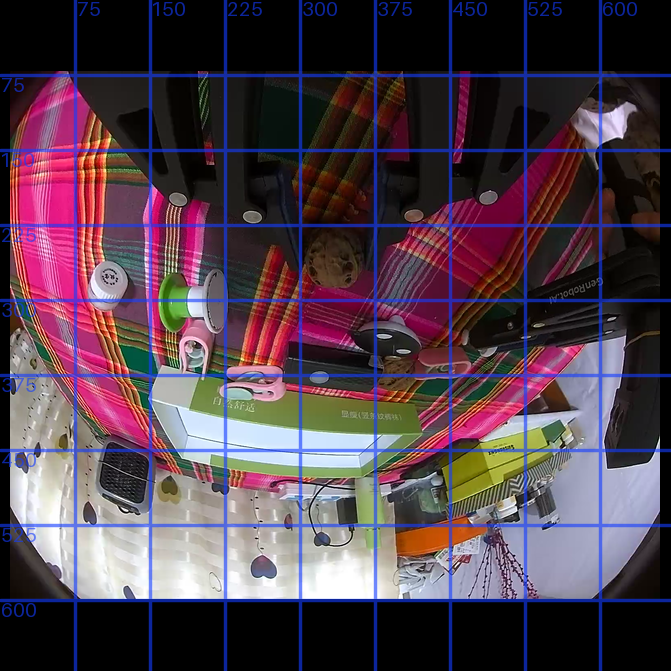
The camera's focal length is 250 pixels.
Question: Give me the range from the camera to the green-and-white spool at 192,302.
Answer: 11.3cm.

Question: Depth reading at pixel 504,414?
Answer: 31.5cm.

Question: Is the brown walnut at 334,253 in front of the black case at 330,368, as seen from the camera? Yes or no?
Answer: Yes.

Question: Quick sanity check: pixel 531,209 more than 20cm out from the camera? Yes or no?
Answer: No.

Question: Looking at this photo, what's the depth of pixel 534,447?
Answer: 40.4cm.

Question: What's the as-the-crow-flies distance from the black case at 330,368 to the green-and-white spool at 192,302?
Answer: 9.3cm.

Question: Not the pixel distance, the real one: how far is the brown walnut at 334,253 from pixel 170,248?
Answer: 9.4cm.

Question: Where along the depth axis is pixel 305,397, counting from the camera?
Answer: 20.4cm.

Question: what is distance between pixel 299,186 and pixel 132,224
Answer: 9.9cm.

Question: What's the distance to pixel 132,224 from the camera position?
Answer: 9.8cm.

